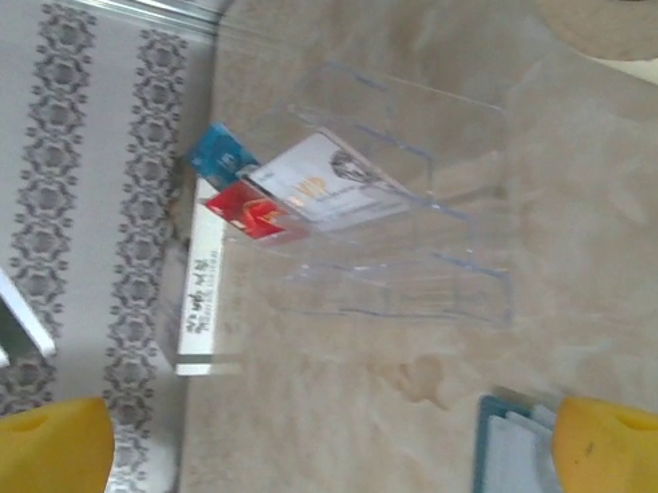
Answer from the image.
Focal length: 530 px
I'm checking: pixel (46,175) further than 14 inches from the camera?
1) Yes
2) No
1
is pixel (543,217) closer than 20 inches to the camera
1) No
2) Yes
2
Would you say pixel (242,401) or pixel (510,165) is farther from the camera?
1) pixel (510,165)
2) pixel (242,401)
2
Estimate the distance from the camera to pixel (345,225).
1) 5 inches
2) 11 inches
2
What's the length of the vector from pixel (46,175) to pixel (222,239)?
1) 6 inches
2) 3 inches
3) 11 inches
3
